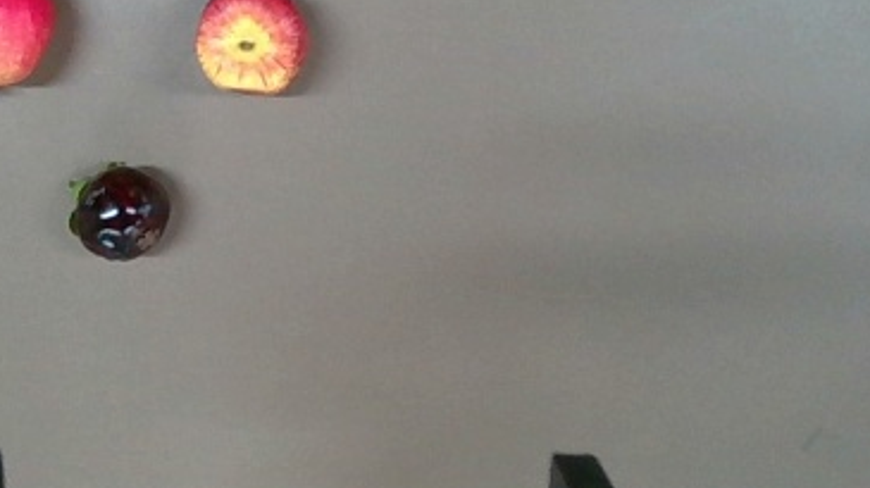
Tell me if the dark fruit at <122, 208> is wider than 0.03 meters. yep
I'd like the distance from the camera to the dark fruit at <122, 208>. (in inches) Close to 22.8 inches.
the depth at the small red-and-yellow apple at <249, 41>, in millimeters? 547 millimeters or so.
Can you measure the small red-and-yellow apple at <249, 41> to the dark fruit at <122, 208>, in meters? Roughly 0.134 meters in a straight line.
